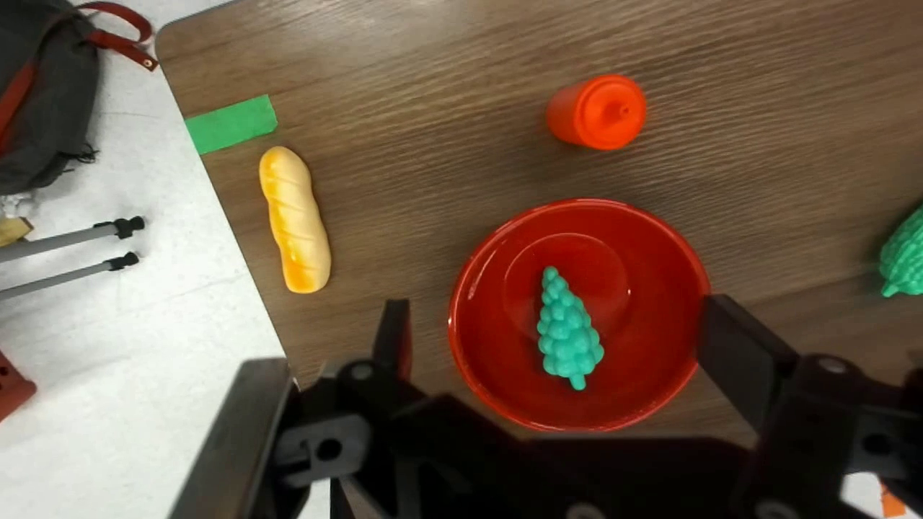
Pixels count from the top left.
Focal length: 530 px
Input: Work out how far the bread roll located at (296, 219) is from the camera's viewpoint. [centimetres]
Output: 34.9 cm
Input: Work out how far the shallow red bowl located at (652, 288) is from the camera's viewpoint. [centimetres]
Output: 36.5 cm
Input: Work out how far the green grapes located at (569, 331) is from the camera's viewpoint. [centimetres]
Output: 36.2 cm
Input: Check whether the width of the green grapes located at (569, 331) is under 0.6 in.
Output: no
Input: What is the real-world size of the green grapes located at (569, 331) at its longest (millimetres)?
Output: 94 mm
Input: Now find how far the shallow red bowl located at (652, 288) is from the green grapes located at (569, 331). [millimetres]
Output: 65 mm
